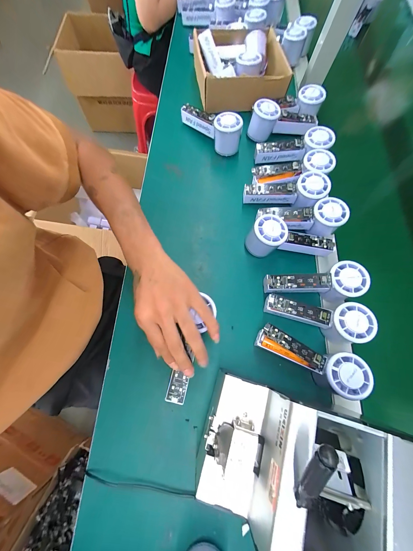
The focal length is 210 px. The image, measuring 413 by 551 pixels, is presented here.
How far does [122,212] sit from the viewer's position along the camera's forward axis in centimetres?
29.8

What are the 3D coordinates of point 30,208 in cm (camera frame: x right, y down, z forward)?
(-23.8, -9.0, 28.3)

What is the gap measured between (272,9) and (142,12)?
420mm

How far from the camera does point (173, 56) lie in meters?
0.78

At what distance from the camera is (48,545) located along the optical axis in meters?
0.60

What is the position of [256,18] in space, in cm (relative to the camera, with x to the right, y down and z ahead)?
(14.2, -72.7, 60.0)

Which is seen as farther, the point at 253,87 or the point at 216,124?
the point at 253,87

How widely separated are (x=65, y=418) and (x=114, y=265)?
2.883 feet

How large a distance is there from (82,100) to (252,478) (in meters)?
2.05

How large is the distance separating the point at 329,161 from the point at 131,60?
3.518 ft

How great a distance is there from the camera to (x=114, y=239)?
0.79 metres

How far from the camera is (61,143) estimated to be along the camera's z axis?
27.4cm

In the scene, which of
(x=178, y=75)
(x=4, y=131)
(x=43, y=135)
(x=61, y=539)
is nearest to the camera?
(x=4, y=131)

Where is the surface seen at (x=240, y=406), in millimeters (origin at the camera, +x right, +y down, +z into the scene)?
(40, 154, 244)

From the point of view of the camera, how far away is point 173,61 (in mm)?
791

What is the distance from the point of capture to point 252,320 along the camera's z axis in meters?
0.35

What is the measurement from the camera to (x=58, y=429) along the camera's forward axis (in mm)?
868

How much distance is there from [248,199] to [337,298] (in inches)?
9.51

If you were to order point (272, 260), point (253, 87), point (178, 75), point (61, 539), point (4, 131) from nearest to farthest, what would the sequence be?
point (4, 131) < point (272, 260) < point (253, 87) < point (61, 539) < point (178, 75)

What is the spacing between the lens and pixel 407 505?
16.6cm

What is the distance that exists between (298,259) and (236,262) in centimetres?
11.9

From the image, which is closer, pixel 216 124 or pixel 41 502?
pixel 216 124

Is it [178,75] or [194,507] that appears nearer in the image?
[194,507]
